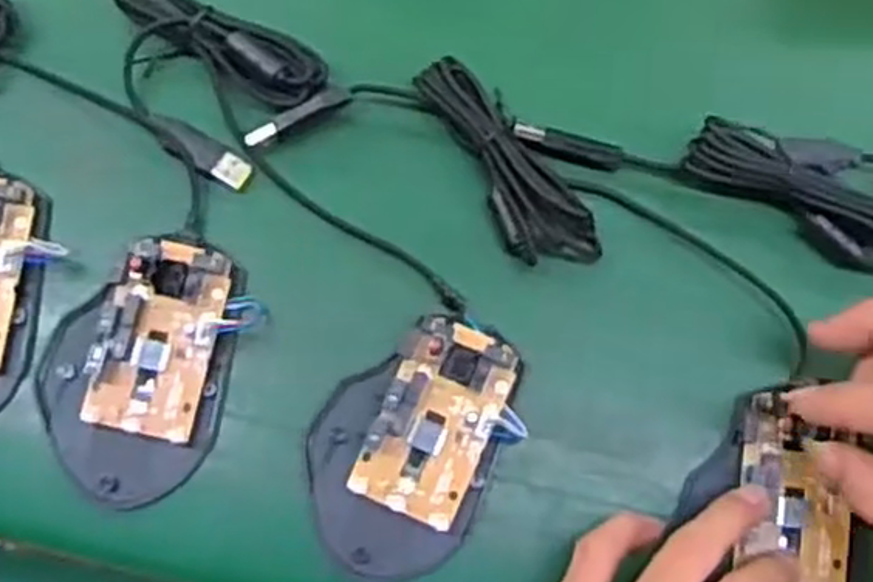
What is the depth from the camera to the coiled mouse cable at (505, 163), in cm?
43.7
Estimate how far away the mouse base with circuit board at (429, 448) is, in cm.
42.1
